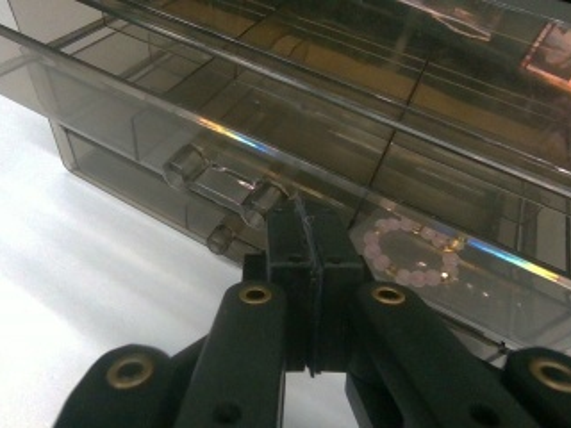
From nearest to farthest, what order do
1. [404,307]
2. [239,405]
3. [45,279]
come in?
[239,405]
[404,307]
[45,279]

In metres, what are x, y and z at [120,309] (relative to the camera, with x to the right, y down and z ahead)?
(-0.074, 0.042, 0.168)

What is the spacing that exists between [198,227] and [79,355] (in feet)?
0.25

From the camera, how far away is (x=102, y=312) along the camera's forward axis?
0.542ft

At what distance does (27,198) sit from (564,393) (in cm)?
22.6

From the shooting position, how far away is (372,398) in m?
0.07

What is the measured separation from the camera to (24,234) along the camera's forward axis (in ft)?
0.60

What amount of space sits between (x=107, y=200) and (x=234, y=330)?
0.17 meters

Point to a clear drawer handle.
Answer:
[227,188]

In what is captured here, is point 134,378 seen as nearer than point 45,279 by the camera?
Yes

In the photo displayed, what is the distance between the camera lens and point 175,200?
0.605 feet

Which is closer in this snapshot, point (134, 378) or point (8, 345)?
point (134, 378)

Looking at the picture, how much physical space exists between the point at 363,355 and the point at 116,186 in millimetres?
168

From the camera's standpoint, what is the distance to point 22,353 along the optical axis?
0.15m

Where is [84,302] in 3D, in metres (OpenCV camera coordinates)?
(-0.090, 0.039, 0.167)

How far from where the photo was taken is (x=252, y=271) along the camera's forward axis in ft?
0.28

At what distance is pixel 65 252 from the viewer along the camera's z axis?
18.0cm

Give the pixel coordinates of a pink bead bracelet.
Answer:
[407, 255]

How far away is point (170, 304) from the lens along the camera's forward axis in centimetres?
17.4
